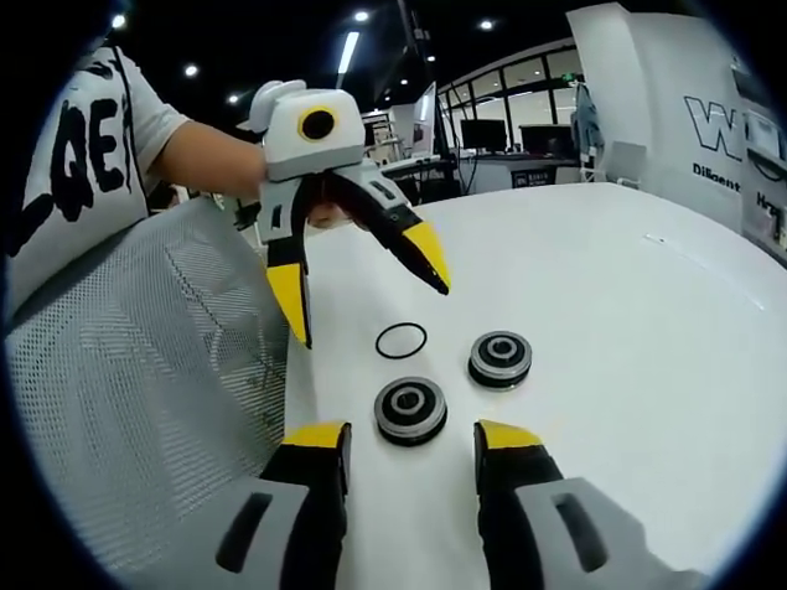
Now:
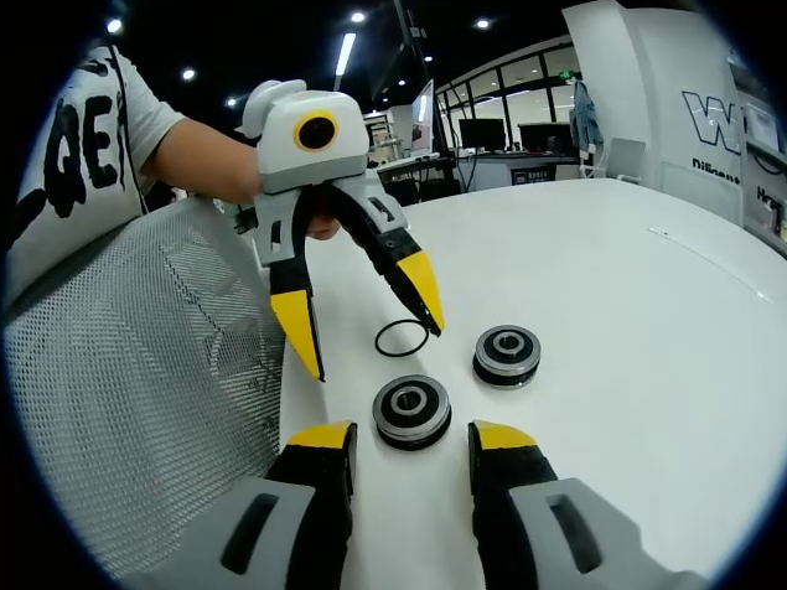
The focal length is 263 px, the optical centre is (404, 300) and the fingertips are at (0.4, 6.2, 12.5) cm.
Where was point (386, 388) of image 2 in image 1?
[386, 388]
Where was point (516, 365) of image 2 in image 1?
[508, 368]
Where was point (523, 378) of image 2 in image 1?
[515, 381]
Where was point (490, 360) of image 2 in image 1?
[484, 363]
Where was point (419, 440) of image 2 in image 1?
[417, 437]
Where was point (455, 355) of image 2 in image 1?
[451, 358]
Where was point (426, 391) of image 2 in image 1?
[424, 391]
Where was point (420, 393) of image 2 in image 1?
[418, 394]
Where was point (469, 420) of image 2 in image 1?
[475, 420]
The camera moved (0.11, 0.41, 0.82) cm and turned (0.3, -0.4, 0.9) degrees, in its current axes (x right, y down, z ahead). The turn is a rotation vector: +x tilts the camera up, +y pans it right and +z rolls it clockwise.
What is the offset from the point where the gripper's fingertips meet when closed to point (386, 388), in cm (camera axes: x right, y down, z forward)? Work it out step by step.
In image 1: (386, 388)
Lens distortion: small
Corrected for the turn = (386, 388) rotated by (-0.3, 0.4, -0.9) degrees = (389, 390)
Parallax in x = 389 − 386 = 3 px, too small to triangulate
Depth ≈ 14.7 cm
Right of the camera ≈ -1.1 cm
Down from the camera ≈ 5.1 cm
From the fingertips = (right, down, depth) − fingertips = (-1.1, 5.1, 14.7) − (0.4, 6.2, 12.5) = (-1.5, -1.1, 2.2) cm
If I closed now, would that point be between the fingertips? no
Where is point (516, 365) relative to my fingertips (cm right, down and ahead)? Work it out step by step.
In image 1: (508, 368)
Lens distortion: small
Corrected for the turn = (508, 368) rotated by (-0.3, 0.4, -0.9) degrees = (511, 368)
Parallax in x = 511 − 516 = -5 px, too small to triangulate
Depth ≈ 14.1 cm
Right of the camera ≈ 6.5 cm
Down from the camera ≈ 3.8 cm
From the fingertips = (right, down, depth) − fingertips = (6.5, 3.8, 14.1) − (0.4, 6.2, 12.5) = (6.1, -2.4, 1.6) cm
If I closed now, would that point be between the fingertips? no
